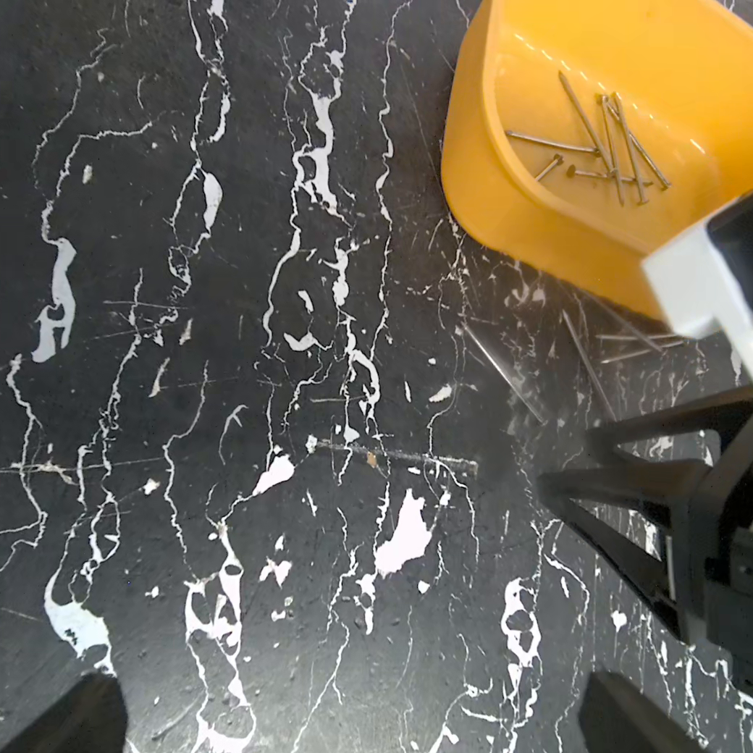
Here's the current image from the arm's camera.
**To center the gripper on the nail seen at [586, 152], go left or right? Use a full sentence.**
For alignment with the nail seen at [586, 152], the direction of travel is right.

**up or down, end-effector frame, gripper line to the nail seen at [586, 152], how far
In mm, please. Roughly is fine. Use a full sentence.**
To bring the jaws onto the nail seen at [586, 152] vertically in the wrist view, the gripper should travel 93 millimetres up.

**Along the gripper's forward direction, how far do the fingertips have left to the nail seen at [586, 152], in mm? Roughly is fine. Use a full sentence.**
Along where the gripper points, the separation between its tips and the nail seen at [586, 152] is 287 millimetres.

